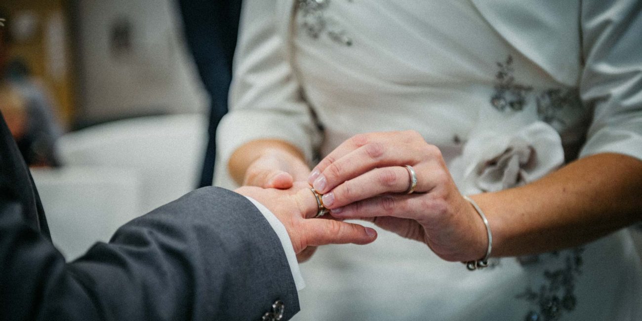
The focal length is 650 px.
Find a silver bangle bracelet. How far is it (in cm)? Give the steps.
Location: (490, 240)
Edges: (474, 201), (481, 267)
Apparent span = sqrt((481 - 474)^2 + (267 - 201)^2) = 66 px
True span ≈ 5.5 cm
Distance = focal length * true span / apparent span = 650 * 5.5 / 66 = 54.2 cm
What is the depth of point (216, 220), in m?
0.414
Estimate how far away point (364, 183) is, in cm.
46.0
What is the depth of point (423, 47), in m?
0.559
